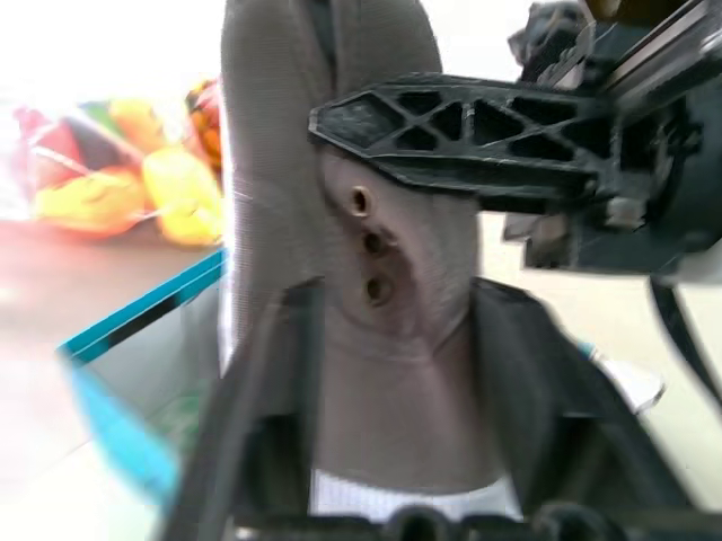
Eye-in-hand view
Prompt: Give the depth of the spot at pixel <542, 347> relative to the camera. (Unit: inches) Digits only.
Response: 3.0

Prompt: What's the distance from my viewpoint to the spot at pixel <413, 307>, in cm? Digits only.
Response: 10.2

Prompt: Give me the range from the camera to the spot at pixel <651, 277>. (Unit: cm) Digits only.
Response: 10.7

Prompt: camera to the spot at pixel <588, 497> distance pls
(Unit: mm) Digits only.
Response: 65

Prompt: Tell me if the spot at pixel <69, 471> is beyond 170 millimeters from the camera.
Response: Yes

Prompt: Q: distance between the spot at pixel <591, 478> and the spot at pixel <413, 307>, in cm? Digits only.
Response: 4.9

